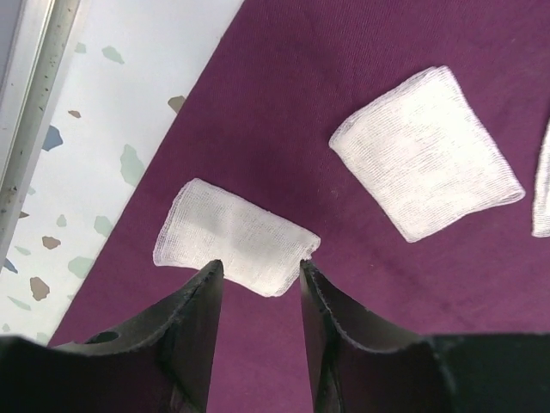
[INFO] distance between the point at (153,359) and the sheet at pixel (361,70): 11.2 cm
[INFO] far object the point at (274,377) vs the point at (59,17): the point at (274,377)
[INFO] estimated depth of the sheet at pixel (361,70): 12.2 cm
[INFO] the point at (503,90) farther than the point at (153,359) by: 5.9 cm
